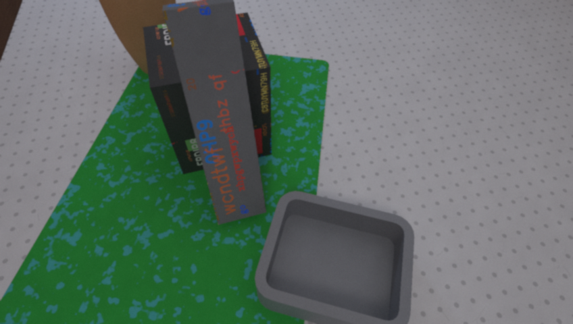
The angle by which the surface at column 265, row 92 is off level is 90 deg.
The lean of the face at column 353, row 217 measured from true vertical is 0 deg.
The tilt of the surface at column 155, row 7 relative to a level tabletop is 88 deg.
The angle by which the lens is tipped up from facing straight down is 36 deg.
